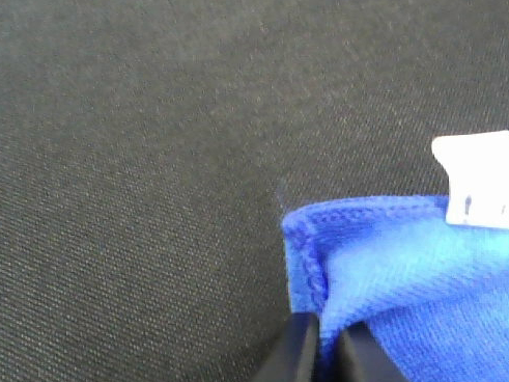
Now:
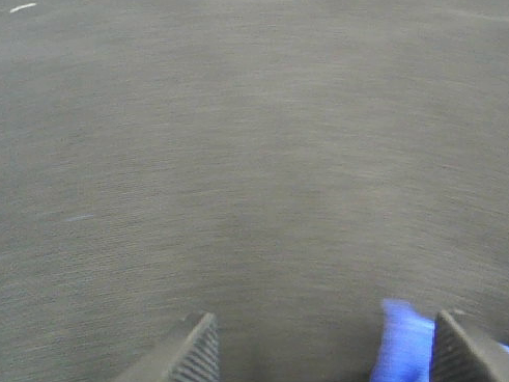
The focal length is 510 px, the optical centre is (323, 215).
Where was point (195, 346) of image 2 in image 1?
on the gripper
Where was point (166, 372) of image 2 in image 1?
on the gripper
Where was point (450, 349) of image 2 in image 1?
on the gripper
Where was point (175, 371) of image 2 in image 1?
on the gripper
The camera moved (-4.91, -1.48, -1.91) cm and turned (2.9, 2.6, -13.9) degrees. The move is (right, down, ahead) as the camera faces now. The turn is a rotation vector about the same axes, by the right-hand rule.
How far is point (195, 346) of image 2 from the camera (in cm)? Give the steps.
Match in image 1: it moves with the camera, so can't triangulate
Depth by eye ≈ 10.0 cm
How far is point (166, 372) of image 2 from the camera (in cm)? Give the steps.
Match in image 1: it moves with the camera, so can't triangulate
Depth by eye ≈ 8.8 cm
